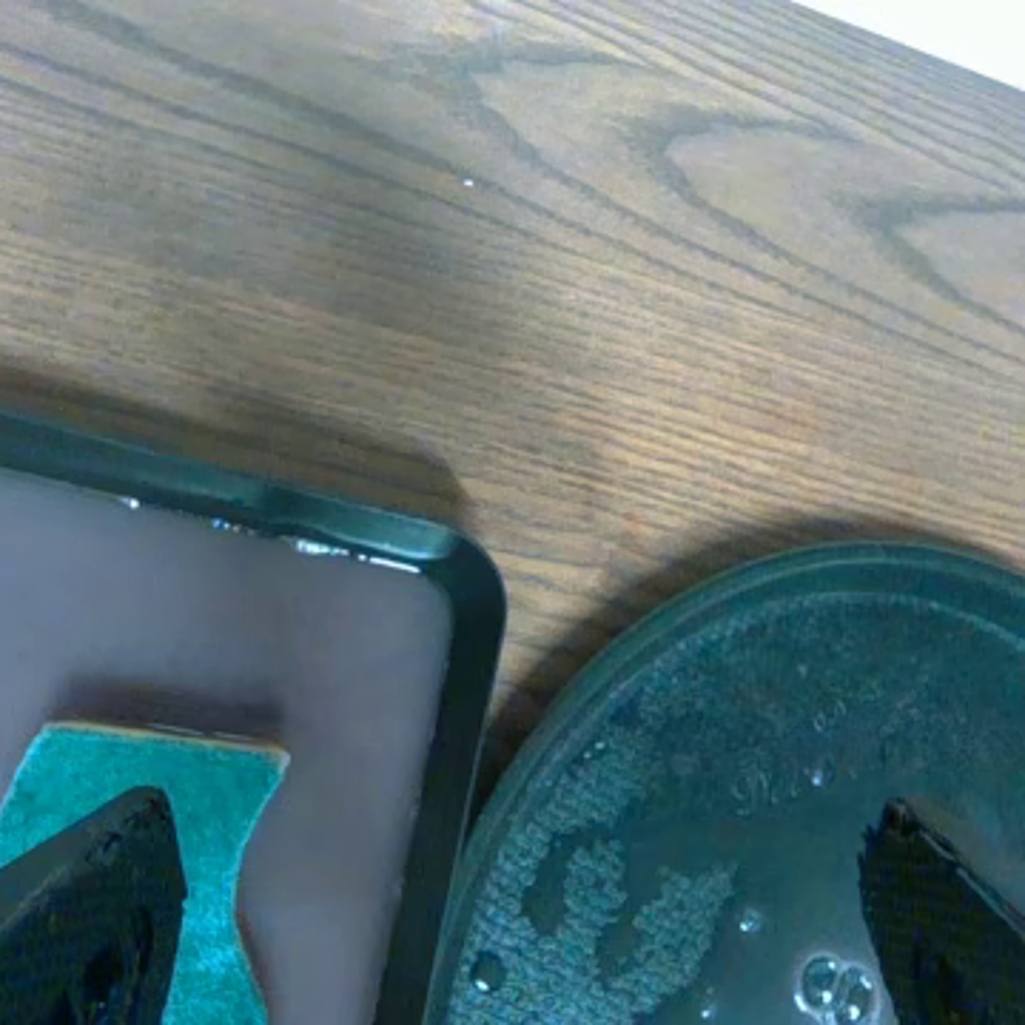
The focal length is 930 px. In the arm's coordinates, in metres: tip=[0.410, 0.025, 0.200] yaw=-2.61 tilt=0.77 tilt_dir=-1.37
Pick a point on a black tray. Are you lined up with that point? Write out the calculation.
Black tray: pixel (459, 684)
Going straight down, the gripper lands at: (318, 790)
Gap right in the picture: about 0.042 m
Gap up in the picture: about 0.033 m
Picture right, in the arm's axes = (cos(yaw), sin(yaw)) = (cos(-2.61), sin(-2.61)) = (-0.862, -0.507)
Picture up, in the arm's axes = (-sin(yaw), cos(yaw)) = (0.507, -0.862)
Move = gap right * picture right + gap up * picture up = 0.042 * (-0.862, -0.507) + 0.033 * (0.507, -0.862) = (-0.019, -0.050) m
Target = tip + move = (0.410, 0.025) + (-0.019, -0.050) = (0.391, -0.025) m
Distance to move = sqrt((-0.019)^2 + (-0.050)^2) = 0.053 m
Lined up (within 0.02 m)? 0.053 >= 0.02, so no
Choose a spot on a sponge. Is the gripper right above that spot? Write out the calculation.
Sponge: pixel (220, 784)
Going straight down, the gripper lands at: (318, 790)
Gap right in the picture: about -0.029 m
Gap up in the picture: about 0.002 m
Picture right, in the arm's axes = (cos(yaw), sin(yaw)) = (cos(-2.61), sin(-2.61)) = (-0.862, -0.507)
Picture up, in the arm's axes = (-sin(yaw), cos(yaw)) = (0.507, -0.862)
Move = gap right * picture right + gap up * picture up = -0.029 * (-0.862, -0.507) + 0.002 * (0.507, -0.862) = (0.026, 0.013) m
Target = tip + move = (0.410, 0.025) + (0.026, 0.013) = (0.436, 0.038) m
Distance to move = sqrt(0.026^2 + 0.013^2) = 0.029 m
Lined up (within 0.02 m)? 0.029 >= 0.02, so no
